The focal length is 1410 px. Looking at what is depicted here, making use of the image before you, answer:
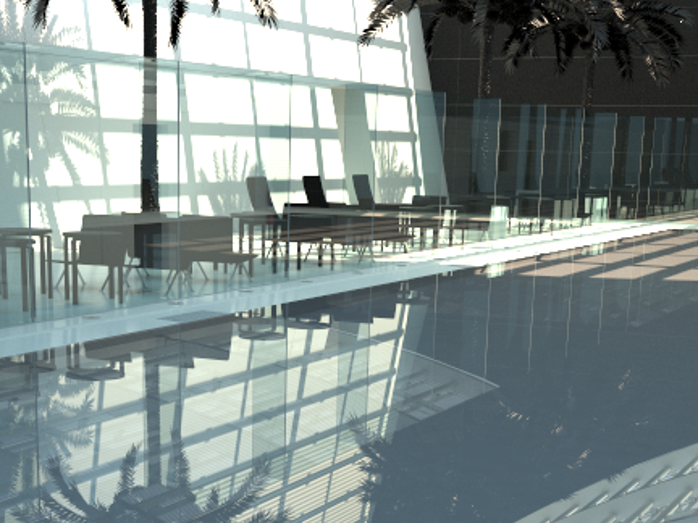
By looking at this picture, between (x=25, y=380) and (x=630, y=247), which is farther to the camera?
(x=630, y=247)

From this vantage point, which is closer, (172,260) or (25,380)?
(25,380)

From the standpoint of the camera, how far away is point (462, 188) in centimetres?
2539

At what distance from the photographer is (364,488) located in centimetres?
762

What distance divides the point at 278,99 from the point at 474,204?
7883 millimetres

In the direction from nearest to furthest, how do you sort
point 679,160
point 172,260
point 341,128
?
point 172,260
point 341,128
point 679,160

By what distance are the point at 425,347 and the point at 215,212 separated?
16.1 feet

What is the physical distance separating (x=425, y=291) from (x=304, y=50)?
55.7ft

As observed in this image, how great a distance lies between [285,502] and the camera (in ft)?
23.8

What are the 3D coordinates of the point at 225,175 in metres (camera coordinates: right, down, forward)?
(-1.50, -1.01, 17.64)

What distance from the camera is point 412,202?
76.4 ft

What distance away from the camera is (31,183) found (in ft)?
46.2

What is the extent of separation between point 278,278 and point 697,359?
733 cm

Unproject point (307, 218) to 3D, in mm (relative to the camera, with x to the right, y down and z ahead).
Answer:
(-568, -553, 19796)

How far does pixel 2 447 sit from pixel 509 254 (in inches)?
719

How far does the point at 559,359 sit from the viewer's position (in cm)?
1283

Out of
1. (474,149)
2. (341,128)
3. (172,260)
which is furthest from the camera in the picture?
(474,149)

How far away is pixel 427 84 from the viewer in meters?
42.0

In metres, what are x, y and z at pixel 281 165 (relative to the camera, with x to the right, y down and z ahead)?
(-0.88, -1.21, 19.02)

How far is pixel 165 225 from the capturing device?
16410 millimetres

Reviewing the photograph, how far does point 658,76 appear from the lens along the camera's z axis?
3602cm

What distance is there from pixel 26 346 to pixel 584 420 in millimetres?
5423

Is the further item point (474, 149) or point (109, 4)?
point (109, 4)
